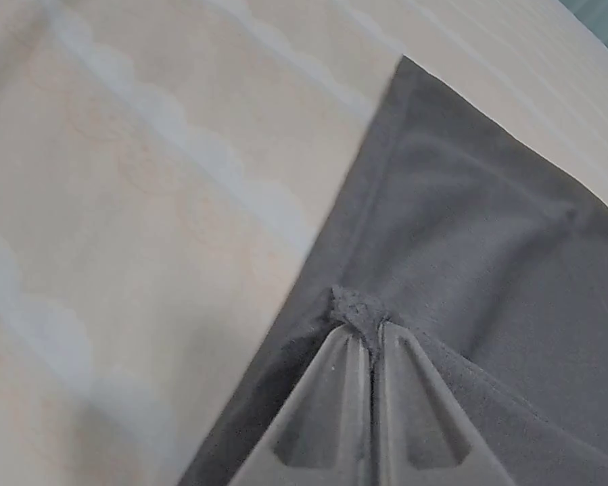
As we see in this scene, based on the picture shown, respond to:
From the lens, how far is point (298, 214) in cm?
13.3

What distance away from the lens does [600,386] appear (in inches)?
5.62

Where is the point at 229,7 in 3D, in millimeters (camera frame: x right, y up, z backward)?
(-44, 119, -158)

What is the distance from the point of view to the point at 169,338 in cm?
10.3

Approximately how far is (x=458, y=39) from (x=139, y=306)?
0.298 metres

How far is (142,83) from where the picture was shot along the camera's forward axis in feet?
0.411

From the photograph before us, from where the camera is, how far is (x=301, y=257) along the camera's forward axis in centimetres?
12.7

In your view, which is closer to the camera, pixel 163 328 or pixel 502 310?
pixel 163 328

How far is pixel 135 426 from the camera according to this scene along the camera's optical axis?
0.092 metres

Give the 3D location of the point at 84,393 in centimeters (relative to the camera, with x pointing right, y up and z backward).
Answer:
(-5.9, -4.2, -8.9)

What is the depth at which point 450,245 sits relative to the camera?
0.141m

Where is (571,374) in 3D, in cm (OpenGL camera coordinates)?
(12.3, -7.1, -14.0)

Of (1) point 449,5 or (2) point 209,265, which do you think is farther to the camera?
(1) point 449,5

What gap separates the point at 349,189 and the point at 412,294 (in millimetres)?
49

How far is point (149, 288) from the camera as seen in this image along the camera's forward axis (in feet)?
0.347

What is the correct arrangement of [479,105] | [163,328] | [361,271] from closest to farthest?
[163,328] < [361,271] < [479,105]

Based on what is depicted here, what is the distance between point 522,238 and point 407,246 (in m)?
0.074

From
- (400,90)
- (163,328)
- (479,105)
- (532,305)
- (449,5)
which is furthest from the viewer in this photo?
(449,5)

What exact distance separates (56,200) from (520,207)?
20.3 centimetres

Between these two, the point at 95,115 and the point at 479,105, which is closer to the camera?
the point at 95,115

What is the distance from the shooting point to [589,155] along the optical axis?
0.263 metres

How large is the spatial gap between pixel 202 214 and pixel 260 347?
0.047 metres

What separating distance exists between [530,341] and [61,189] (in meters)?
0.190
